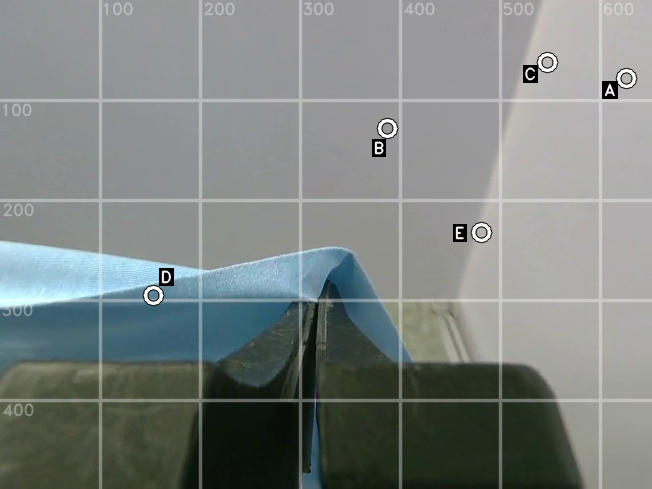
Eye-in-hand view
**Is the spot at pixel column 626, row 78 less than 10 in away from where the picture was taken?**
No

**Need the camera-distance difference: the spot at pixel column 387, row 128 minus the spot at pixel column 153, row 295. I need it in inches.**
19.8 in

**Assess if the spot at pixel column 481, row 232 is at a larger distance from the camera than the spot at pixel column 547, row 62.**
Yes

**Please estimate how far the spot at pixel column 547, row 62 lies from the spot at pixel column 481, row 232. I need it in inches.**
12.5 in

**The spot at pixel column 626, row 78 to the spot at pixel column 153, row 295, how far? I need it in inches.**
18.8 in

